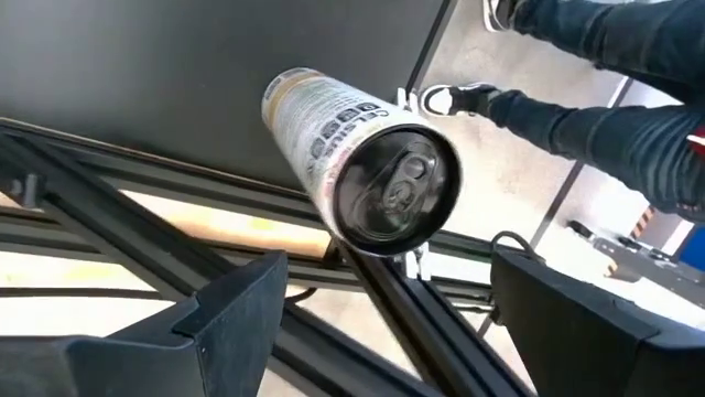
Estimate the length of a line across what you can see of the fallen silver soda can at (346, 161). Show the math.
Real size ≈ 5.4 cm
Edges: (303, 187), (420, 117)
Apparent size = √((420 - 303)² + (187 - 117)²) = 136 px
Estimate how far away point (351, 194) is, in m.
0.127
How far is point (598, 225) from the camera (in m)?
2.121
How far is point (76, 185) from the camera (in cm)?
17.0
